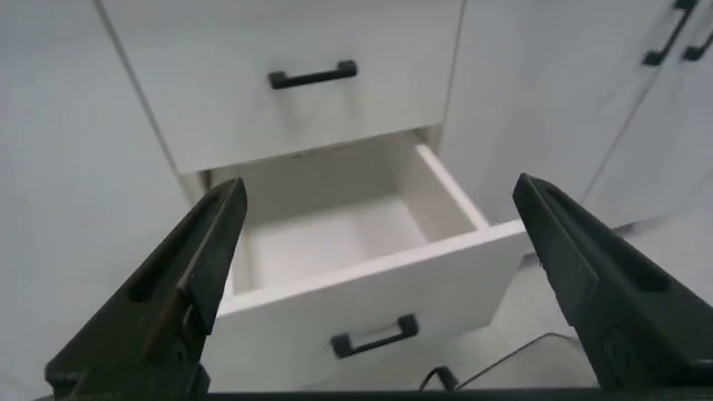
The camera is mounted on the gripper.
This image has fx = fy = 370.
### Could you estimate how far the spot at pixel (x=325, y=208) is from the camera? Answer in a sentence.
The spot at pixel (x=325, y=208) lies at roughly 25.5 inches from the camera.

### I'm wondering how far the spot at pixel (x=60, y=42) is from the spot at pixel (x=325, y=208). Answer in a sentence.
The actual distance between the spot at pixel (x=325, y=208) and the spot at pixel (x=60, y=42) is close to 16.3 inches.

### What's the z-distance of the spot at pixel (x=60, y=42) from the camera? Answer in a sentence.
Seen from the camera, the spot at pixel (x=60, y=42) lies at a depth of 12.9 inches.

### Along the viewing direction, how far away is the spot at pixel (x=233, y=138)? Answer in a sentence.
Measured from the camera, the spot at pixel (x=233, y=138) is 17.8 inches away.

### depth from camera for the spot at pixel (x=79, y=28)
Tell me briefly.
The spot at pixel (x=79, y=28) sits 12.8 inches from the camera.

